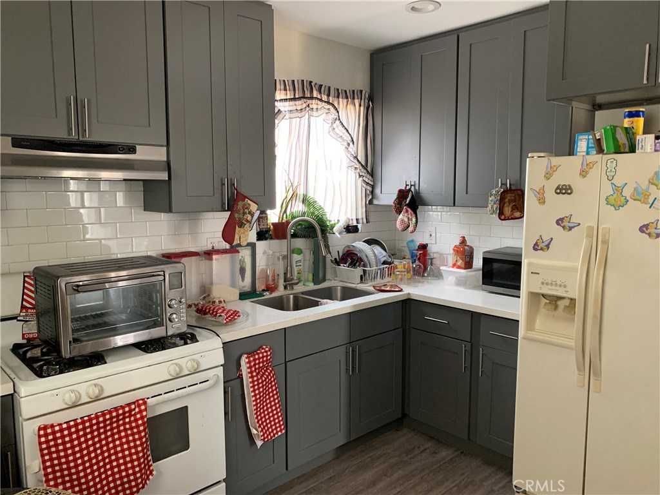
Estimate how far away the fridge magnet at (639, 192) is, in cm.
197.4
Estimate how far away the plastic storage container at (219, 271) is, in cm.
287.3
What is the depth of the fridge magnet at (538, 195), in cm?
225.4
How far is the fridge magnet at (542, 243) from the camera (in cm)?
225.2
